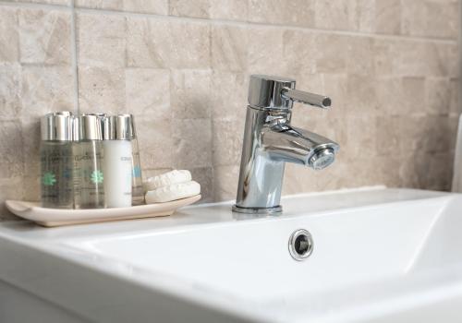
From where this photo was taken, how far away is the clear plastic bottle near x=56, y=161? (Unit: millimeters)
1085
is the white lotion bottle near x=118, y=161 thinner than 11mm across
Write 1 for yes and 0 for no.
0
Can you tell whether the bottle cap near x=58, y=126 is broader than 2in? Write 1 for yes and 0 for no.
0
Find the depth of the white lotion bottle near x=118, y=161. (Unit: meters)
1.112
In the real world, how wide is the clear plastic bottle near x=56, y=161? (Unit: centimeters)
3.1
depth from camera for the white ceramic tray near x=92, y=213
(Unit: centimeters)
108.6
